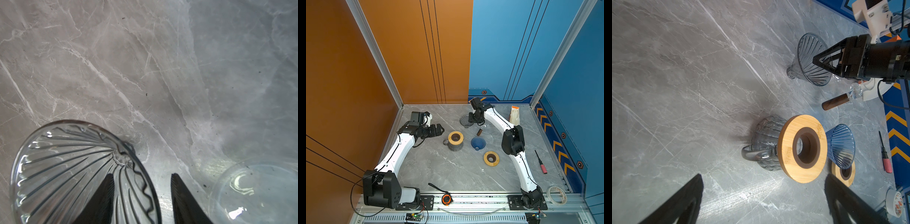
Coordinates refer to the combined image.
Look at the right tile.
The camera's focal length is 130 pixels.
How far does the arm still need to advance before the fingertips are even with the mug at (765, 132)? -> The mug at (765, 132) lies ahead of the gripper tips, along the gripper axis, by 135 mm.
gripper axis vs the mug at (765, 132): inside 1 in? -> No.
